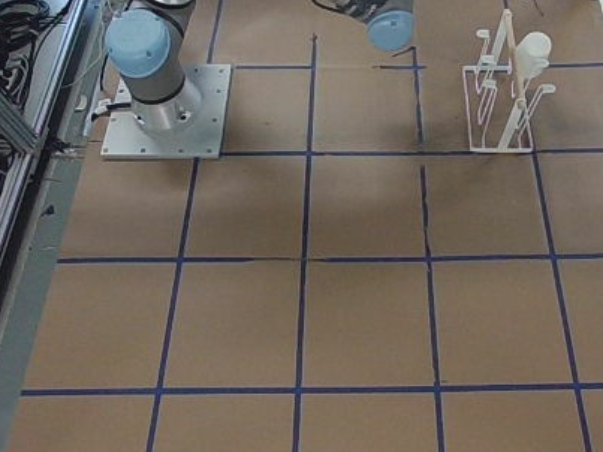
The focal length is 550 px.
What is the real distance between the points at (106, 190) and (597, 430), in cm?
101.9
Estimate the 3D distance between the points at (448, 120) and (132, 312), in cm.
74.7
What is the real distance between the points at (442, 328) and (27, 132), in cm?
168.4
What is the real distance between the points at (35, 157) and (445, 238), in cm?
163.0
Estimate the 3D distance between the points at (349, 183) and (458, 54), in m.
0.432
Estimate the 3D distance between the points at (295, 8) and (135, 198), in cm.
61.8
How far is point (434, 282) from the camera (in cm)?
103.8
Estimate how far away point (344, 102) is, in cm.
124.9
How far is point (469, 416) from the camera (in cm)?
92.1
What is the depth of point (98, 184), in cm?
114.8
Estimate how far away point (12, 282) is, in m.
1.894
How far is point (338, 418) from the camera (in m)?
0.924
